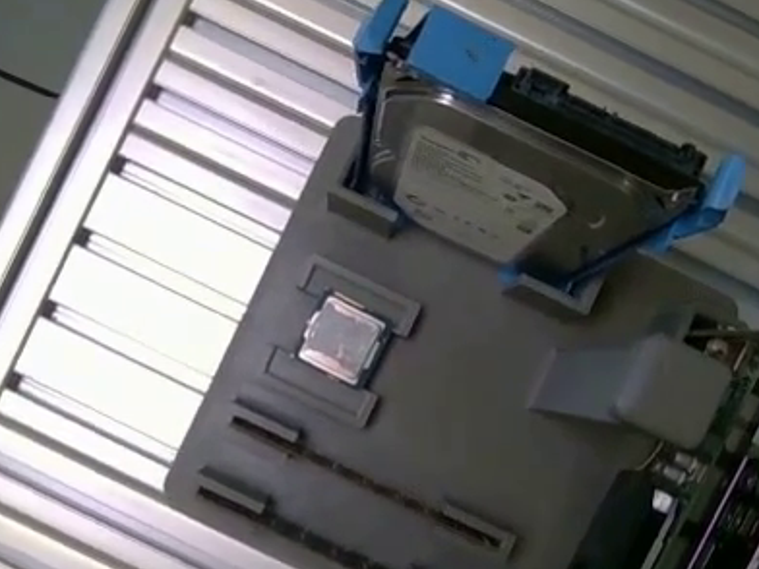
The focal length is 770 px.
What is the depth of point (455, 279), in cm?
36.6
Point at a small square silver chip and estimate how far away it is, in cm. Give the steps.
Pixel: (345, 337)
Edges: (307, 322), (377, 356)
Apparent size = sqrt((377 - 307)^2 + (356 - 322)^2) = 78 px
Physical size: about 3.6 cm
Distance = focal length * physical size / apparent size = 770 * 3.6 / 78 = 35.5 cm
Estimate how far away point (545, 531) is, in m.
0.368
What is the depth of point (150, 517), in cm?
37.5
